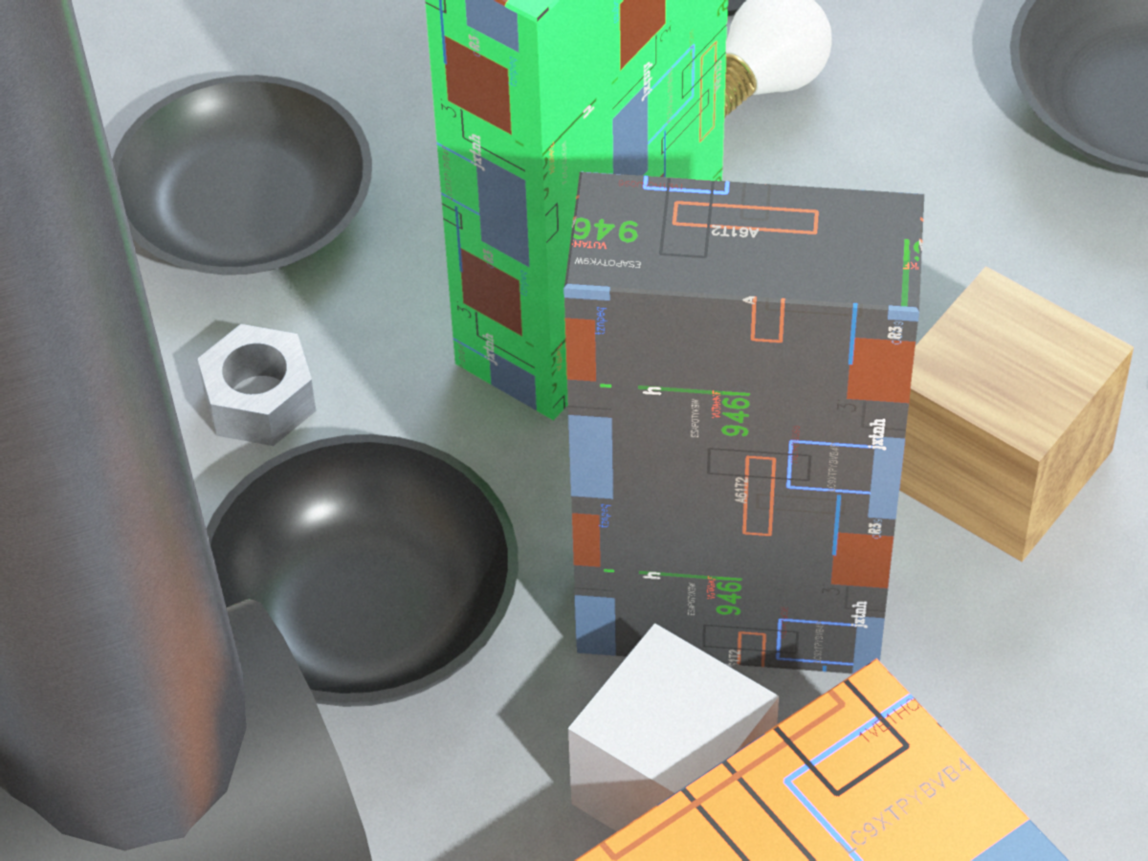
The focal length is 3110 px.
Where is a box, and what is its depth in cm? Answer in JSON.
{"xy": [739, 413], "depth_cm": 81.8}
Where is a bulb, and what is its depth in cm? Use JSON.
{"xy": [774, 48], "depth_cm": 102.8}
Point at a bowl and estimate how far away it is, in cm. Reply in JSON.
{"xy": [369, 562], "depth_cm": 93.8}
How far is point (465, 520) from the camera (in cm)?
93.5
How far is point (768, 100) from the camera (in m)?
1.052
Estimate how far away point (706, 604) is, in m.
0.893
